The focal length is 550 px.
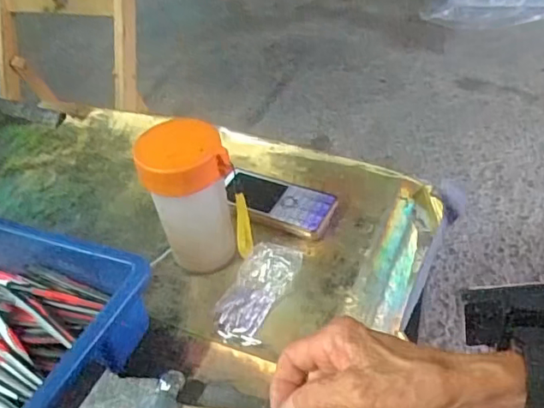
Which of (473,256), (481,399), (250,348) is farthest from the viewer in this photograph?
(473,256)

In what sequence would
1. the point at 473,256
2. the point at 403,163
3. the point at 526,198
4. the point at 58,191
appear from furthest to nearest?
the point at 403,163 > the point at 526,198 > the point at 473,256 > the point at 58,191

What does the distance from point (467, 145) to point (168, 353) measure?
123.5 centimetres

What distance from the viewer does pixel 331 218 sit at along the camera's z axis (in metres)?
0.541

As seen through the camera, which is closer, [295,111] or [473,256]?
[473,256]

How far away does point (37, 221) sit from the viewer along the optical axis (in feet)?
1.930

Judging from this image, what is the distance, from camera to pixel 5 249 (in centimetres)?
48.8

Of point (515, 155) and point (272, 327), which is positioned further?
point (515, 155)

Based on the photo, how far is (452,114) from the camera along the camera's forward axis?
159.6cm

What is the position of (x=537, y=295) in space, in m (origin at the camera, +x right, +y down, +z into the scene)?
(0.158, 0.054, 0.326)

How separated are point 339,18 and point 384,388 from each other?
6.408ft

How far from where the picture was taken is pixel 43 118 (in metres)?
0.718

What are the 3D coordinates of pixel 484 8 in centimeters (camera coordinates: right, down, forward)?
(79.4, -73.1, 205.1)

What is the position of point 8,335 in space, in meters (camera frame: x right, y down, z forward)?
(-0.195, 0.097, 0.405)

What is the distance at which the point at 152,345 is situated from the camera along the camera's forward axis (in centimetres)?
45.5

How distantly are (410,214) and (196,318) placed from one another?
0.236 meters

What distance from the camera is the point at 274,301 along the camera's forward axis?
475mm

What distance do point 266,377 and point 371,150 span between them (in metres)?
1.162

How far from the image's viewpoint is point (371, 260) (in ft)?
1.645

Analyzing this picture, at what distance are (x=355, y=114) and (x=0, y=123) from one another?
1.100 m

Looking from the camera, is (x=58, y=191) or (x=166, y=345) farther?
(x=58, y=191)

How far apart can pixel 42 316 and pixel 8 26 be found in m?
0.962

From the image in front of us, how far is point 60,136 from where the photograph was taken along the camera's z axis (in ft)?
2.266
